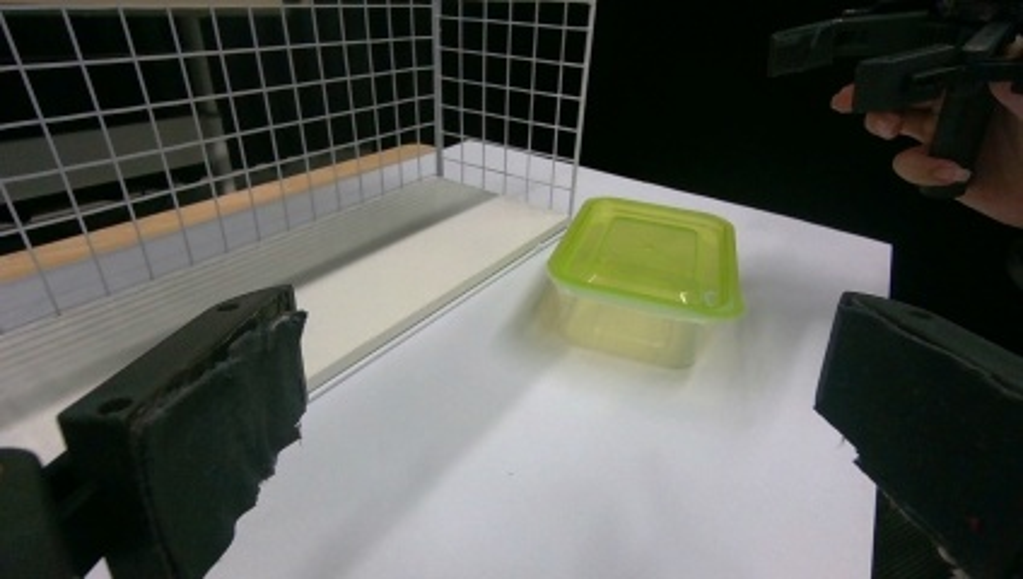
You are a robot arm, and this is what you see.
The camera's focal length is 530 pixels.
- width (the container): 11 centimetres
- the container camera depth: 34 centimetres
